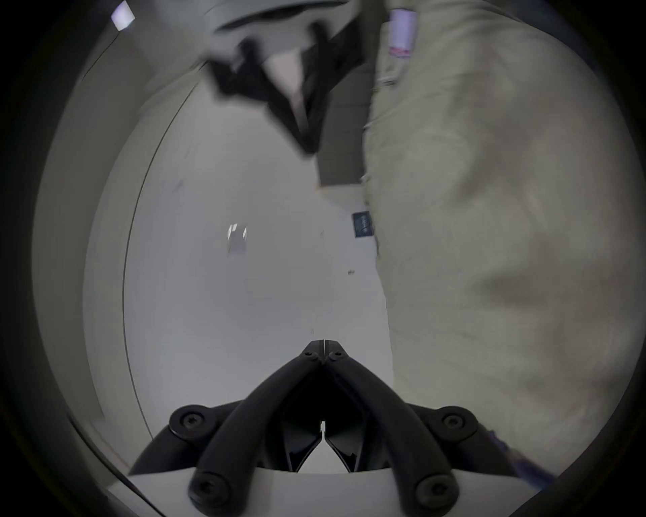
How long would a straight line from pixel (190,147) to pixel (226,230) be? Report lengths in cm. 138.9 cm
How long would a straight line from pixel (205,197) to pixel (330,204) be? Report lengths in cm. 112.4 cm
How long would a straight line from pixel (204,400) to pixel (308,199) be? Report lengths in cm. 179.9 cm
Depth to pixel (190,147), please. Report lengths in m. 1.631 m
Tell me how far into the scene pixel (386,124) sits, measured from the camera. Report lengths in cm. 52.0 cm
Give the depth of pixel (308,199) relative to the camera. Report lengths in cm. 132.8 cm
